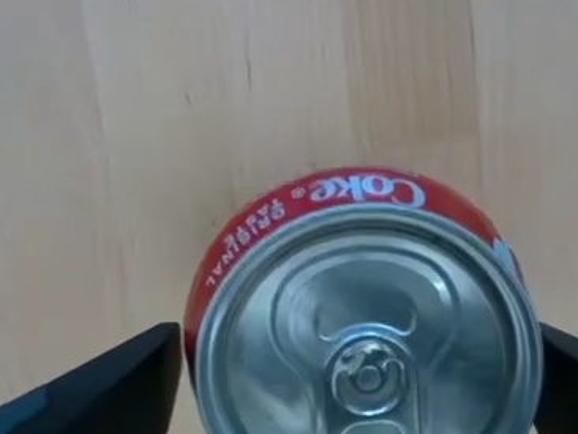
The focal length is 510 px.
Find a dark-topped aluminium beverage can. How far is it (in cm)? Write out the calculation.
Position in the image: (365, 351)
Edge pixels: (199, 407), (525, 292)
Size in the image = sqrt((525 - 199)^2 + (407 - 292)^2) = 346 px
Real size: about 5.8 cm
Depth = focal length * real size / size in the image = 510 * 5.8 / 346 = 8.5 cm
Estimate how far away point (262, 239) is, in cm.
8.4
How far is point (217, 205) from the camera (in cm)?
19.6
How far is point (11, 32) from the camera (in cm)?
18.6
